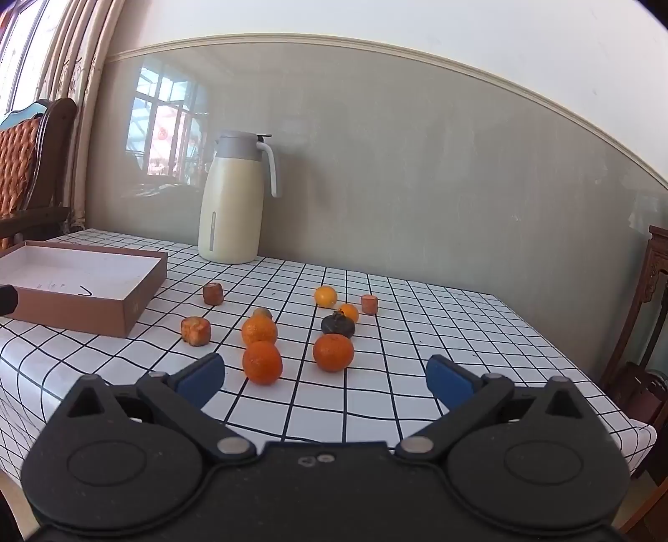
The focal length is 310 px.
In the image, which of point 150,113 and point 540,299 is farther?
point 540,299

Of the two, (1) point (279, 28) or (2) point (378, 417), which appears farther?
(1) point (279, 28)

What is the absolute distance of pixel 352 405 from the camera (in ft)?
0.877

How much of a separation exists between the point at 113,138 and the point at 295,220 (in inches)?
24.39

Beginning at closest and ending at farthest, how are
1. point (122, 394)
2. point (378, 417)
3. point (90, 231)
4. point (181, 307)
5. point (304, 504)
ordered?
point (304, 504) < point (122, 394) < point (378, 417) < point (181, 307) < point (90, 231)

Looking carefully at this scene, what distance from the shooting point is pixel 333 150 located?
668 millimetres

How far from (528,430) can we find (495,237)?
758 mm

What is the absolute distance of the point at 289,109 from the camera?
0.647 meters

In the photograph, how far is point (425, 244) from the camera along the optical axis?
71.3cm

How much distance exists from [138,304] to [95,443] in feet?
1.134

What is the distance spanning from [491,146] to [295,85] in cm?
49.5

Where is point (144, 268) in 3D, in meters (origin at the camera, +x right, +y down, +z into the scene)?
(-0.307, -0.025, 0.464)

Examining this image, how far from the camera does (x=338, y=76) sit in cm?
61.6

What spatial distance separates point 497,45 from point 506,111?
212mm

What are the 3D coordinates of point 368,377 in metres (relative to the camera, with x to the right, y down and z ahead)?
(0.045, 0.099, 0.317)

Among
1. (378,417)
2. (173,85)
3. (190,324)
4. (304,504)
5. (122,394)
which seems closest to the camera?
(304,504)

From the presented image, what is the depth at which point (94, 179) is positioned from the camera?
0.717m

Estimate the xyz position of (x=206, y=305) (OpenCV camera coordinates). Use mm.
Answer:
(-170, 32, 420)

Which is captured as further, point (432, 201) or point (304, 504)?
point (432, 201)

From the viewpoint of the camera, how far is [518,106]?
59.2cm

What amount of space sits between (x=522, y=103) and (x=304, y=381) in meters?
0.830

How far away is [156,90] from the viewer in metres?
0.640

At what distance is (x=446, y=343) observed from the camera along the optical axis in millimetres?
420
